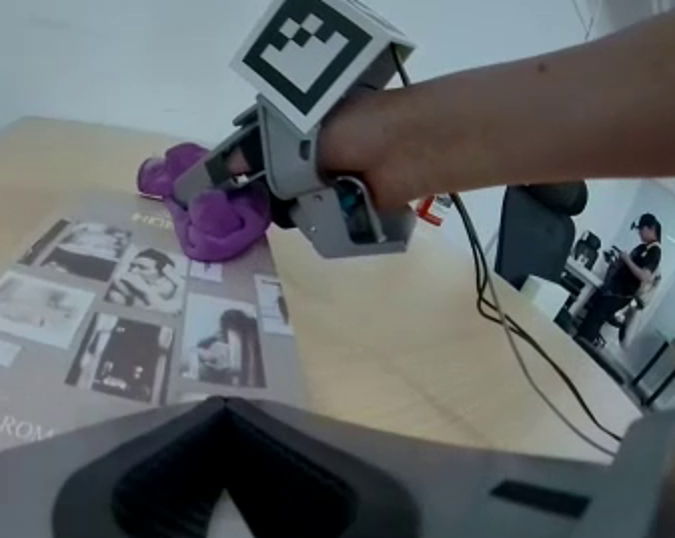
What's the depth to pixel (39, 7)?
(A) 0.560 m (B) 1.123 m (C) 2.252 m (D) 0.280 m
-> D
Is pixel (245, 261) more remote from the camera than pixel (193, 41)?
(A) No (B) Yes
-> A
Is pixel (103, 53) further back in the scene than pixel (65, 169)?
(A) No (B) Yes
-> B
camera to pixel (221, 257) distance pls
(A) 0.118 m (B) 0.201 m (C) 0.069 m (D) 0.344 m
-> B
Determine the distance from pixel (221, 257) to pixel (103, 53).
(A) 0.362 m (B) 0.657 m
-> B
